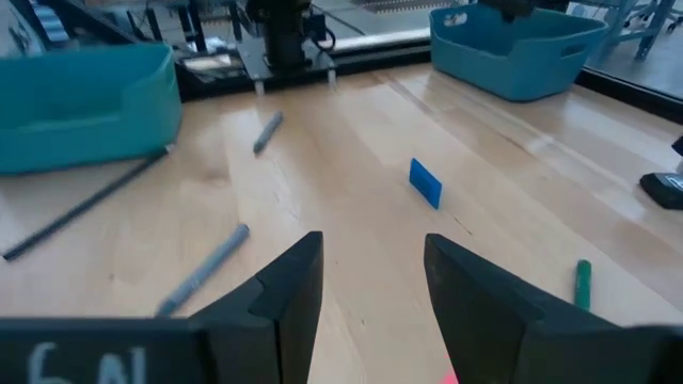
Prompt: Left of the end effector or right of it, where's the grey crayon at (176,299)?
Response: left

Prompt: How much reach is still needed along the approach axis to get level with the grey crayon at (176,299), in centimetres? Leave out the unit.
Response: 8.6

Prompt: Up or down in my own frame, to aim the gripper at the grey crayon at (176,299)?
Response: down

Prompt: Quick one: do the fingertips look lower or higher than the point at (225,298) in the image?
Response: higher

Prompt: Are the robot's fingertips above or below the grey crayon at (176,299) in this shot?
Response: above

